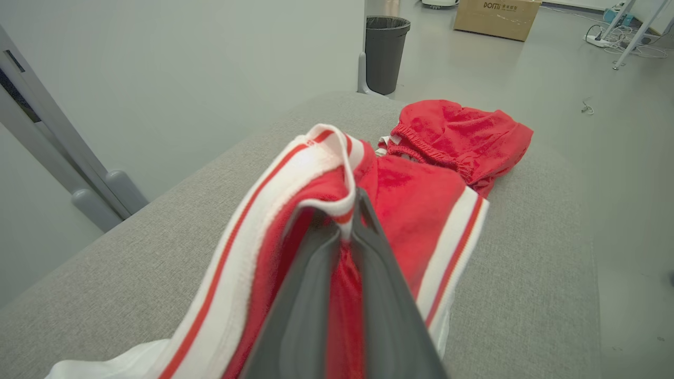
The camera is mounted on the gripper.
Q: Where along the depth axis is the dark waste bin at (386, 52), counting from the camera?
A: 46.2 inches
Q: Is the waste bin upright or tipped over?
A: The waste bin is standing upright.
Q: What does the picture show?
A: A dark gripper is holding red and white fabric above a grey upholstered surface, with another red cloth item behind it and a bin and a cardboard box on the floor beyond.
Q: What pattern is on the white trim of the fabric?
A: The white trim has a thin red stripe running along it.
